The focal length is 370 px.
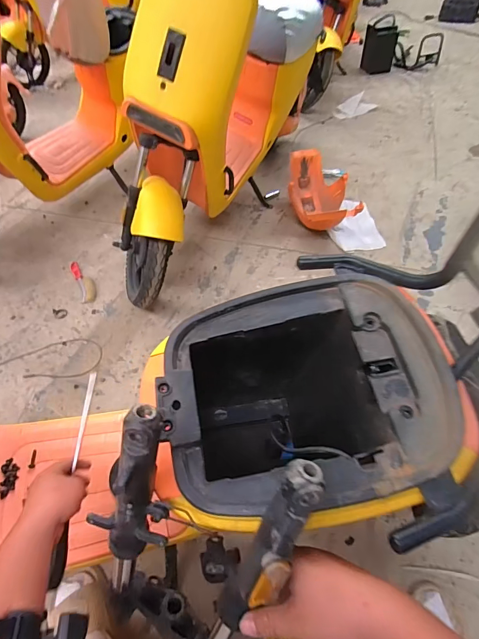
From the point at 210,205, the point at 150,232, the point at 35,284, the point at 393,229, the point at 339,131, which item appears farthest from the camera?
the point at 339,131

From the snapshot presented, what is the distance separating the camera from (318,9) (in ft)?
4.605

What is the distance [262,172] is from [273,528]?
6.253 ft

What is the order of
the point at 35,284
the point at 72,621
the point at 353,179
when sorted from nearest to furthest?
the point at 72,621 → the point at 35,284 → the point at 353,179

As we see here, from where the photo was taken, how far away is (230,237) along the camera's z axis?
1.610m

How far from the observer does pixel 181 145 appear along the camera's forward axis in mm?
1027

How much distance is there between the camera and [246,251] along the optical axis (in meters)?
1.550

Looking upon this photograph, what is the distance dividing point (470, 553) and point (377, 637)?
2.435 ft

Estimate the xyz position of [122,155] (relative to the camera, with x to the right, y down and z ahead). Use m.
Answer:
(-0.575, -0.803, 1.814)

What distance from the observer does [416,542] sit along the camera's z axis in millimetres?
323

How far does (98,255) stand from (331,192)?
1.052 meters

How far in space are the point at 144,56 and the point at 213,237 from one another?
74.2cm

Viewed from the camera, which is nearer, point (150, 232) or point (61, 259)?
point (150, 232)

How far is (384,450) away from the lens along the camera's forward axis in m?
0.367

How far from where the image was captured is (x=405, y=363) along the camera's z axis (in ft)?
1.332

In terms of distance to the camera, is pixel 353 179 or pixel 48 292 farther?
pixel 353 179

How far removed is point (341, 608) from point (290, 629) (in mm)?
52

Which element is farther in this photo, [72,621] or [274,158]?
[274,158]

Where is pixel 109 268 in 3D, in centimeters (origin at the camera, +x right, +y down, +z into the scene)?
(-52.7, -20.4, 148.3)

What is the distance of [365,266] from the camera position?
18.44 inches

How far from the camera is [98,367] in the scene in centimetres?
116.8

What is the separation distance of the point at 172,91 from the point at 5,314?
967mm

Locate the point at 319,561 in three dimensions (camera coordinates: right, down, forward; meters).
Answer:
(0.074, 0.224, 0.339)
